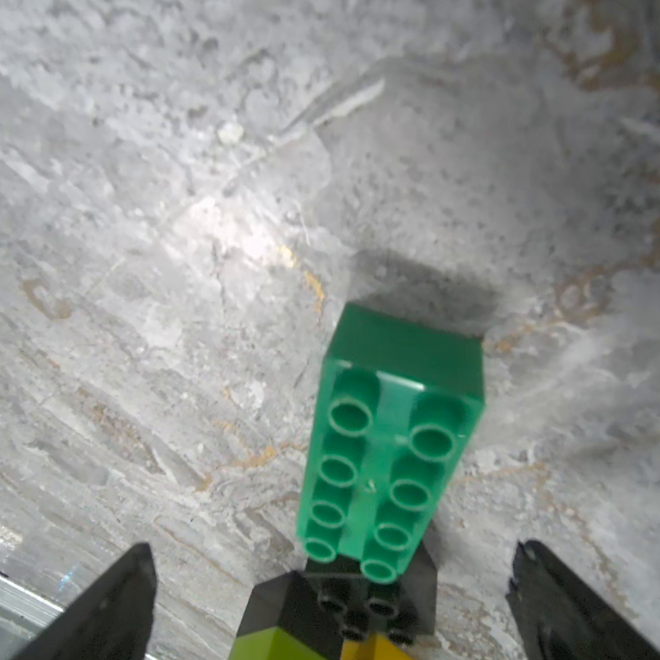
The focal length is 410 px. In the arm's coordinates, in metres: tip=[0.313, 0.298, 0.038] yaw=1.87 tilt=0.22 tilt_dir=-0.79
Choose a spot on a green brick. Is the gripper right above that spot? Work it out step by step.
Green brick: pixel (401, 395)
Spot straight below the gripper: (351, 525)
Gap right in the image ≈ 0.010 m
Gap up in the image ≈ 0.042 m
Image right, in the arm's axes = (cos(yaw), sin(yaw)) = (cos(1.87), sin(1.87)) = (-0.295, 0.956)
Image up, in the arm's axes = (-sin(yaw), cos(yaw)) = (-0.956, -0.295)
Move = gap right × image right + gap up × image up = 0.010 × (-0.295, 0.956) + 0.042 × (-0.956, -0.295) = (-0.043, -0.003) m
Target = tip + move = (0.313, 0.298) + (-0.043, -0.003) = (0.270, 0.295) m
Length of the move = √((-0.043)² + (-0.003)²) = 0.043 m
Lined up (within 0.02 m)? 0.043 ≥ 0.02, so no
